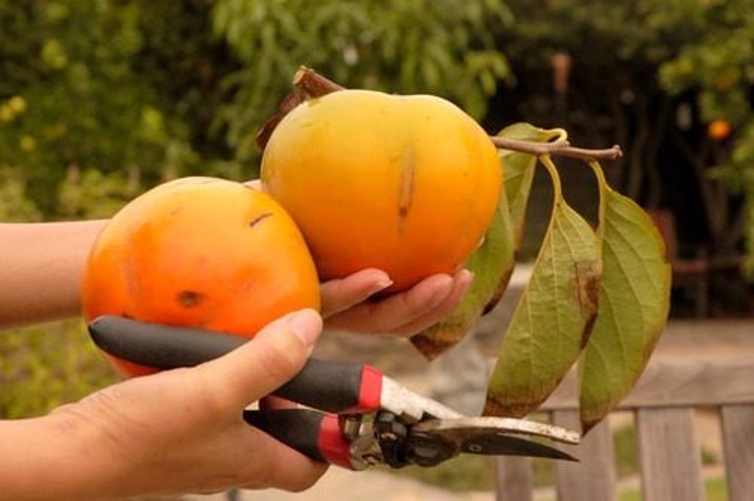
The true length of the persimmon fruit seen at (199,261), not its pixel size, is 9 cm.
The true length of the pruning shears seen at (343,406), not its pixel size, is 20 cm.
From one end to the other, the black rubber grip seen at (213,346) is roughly 11 cm.
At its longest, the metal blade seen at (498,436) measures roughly 7 cm.
